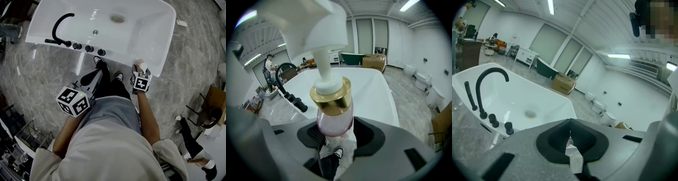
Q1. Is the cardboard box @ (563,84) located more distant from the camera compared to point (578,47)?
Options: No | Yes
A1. No

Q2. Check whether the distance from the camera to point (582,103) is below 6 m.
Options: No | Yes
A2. Yes

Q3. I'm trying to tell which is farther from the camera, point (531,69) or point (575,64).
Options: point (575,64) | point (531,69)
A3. point (575,64)

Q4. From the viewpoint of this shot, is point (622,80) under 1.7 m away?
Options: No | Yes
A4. No

